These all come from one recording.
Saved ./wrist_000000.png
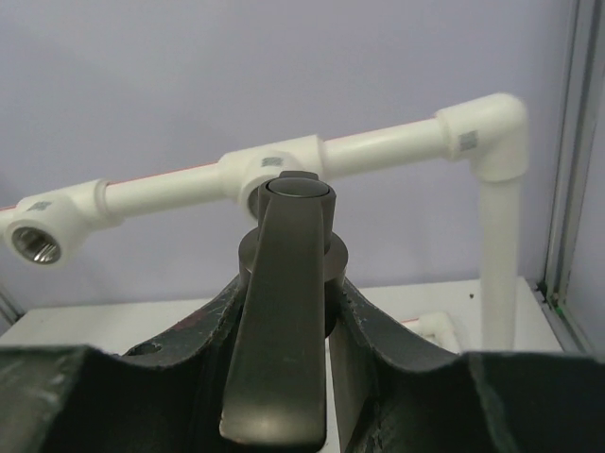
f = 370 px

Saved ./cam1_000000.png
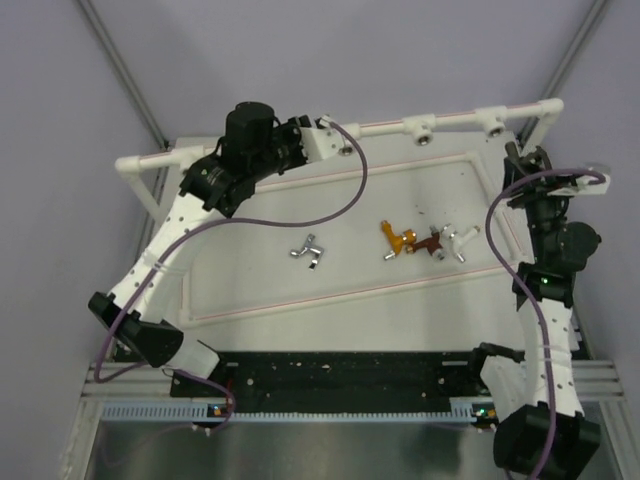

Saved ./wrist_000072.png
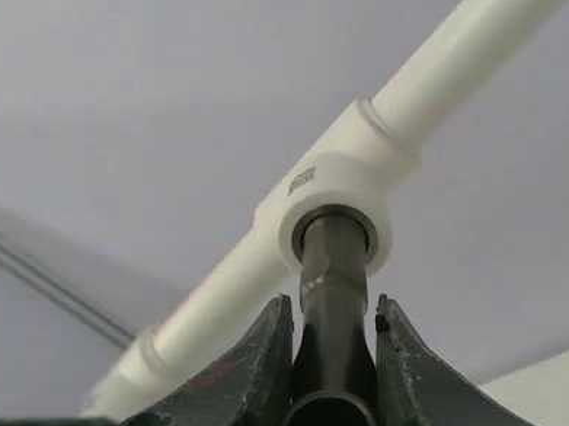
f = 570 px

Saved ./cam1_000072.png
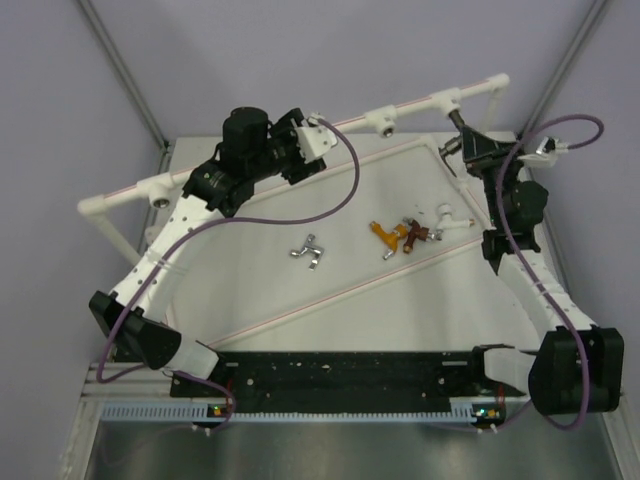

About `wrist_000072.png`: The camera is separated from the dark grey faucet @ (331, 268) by 16 cm.
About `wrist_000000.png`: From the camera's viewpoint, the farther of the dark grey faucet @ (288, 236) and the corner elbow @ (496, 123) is the corner elbow.
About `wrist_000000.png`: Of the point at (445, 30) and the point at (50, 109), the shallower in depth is the point at (445, 30).
